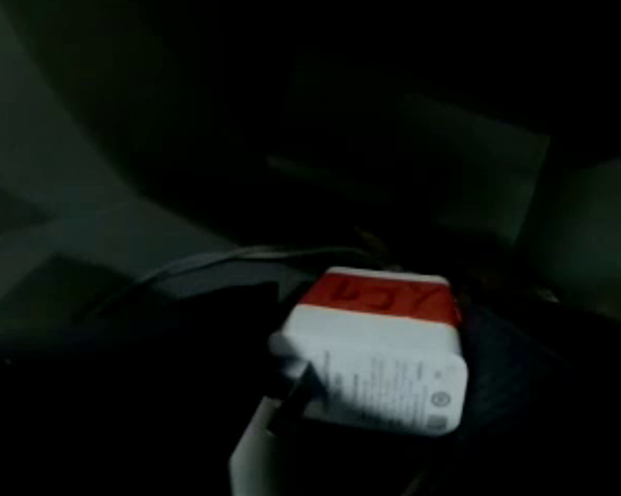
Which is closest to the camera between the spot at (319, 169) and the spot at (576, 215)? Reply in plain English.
That would be the spot at (576, 215).
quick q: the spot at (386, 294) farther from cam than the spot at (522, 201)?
Nope.
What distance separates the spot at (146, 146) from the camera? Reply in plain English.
That's 21 cm.
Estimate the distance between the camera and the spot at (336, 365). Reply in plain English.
Depth: 9 cm.
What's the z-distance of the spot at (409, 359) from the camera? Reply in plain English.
That's 9 cm.
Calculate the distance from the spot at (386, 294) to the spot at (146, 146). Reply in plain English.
Roughly 20 cm in a straight line.
